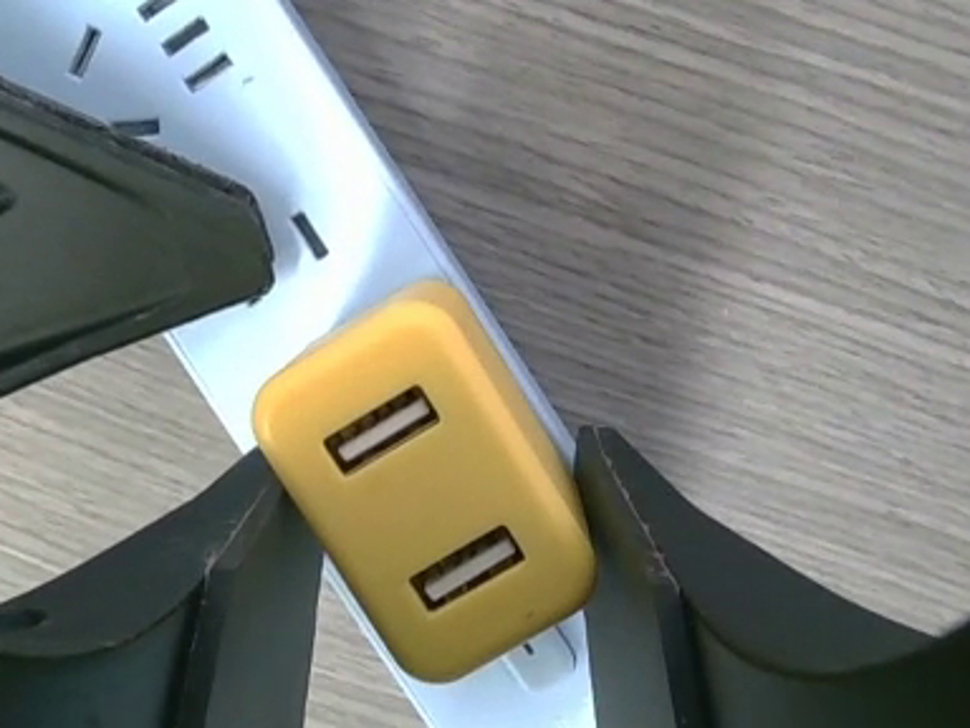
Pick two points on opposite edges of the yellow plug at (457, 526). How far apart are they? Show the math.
Real span ≈ 4.3 cm
Edges: (339, 333), (527, 639)
Span in the image = √((527 - 339)² + (639 - 333)²) = 359 px
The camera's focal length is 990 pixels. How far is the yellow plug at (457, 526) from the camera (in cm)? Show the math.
Distance from the camera = focal length × real span / span in the image = 990 × 4.3 / 359 = 11.9 cm
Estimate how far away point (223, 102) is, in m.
0.149
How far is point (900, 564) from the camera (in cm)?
17.7
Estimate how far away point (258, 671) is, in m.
0.098
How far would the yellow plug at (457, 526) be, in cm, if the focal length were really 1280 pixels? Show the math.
Distance from the camera = focal length × real span / span in the image = 1280 × 4.3 / 359 = 15.3 cm
